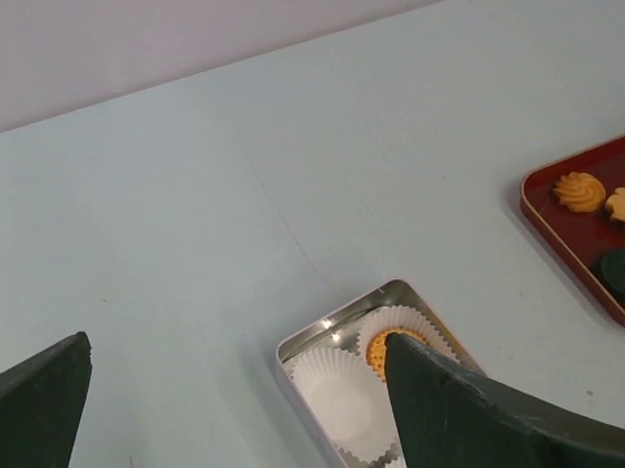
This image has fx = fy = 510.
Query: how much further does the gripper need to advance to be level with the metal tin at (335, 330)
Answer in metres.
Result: 0.132 m
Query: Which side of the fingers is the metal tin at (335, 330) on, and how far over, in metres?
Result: right: 0.072 m
